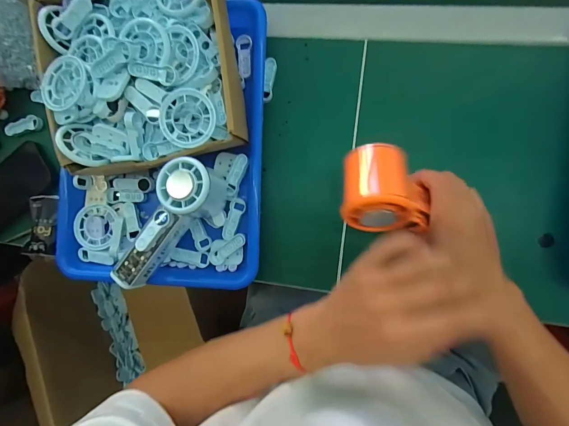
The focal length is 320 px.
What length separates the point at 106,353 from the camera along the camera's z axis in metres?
0.791

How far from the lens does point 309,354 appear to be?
25.5cm

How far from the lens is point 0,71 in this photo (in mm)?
405

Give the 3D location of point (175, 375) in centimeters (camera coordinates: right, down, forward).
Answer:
(-9.4, 14.1, 27.7)

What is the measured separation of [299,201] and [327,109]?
4.57 inches

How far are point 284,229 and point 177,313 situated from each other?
0.266 m

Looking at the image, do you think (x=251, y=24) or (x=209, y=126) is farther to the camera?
(x=251, y=24)

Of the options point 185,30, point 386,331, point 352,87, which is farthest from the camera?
point 352,87

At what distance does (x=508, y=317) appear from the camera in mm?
273

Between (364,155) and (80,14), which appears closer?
(364,155)

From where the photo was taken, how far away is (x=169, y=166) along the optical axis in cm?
32.5

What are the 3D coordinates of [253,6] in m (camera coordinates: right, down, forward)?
(-0.034, -0.233, 0.361)

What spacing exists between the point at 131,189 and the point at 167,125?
11.4cm

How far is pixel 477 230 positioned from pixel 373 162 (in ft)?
0.343

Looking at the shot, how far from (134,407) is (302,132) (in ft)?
1.024

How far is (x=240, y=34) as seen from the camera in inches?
14.99

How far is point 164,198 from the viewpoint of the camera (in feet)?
1.059

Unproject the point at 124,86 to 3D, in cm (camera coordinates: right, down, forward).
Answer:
(-16.3, -12.8, 32.5)

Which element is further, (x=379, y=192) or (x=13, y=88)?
(x=13, y=88)

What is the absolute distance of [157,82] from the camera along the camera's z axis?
12.70 inches

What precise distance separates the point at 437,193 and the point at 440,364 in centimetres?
26.1

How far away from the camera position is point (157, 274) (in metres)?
0.378

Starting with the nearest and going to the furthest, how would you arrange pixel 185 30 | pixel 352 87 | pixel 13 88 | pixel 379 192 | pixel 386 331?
pixel 386 331
pixel 379 192
pixel 185 30
pixel 352 87
pixel 13 88
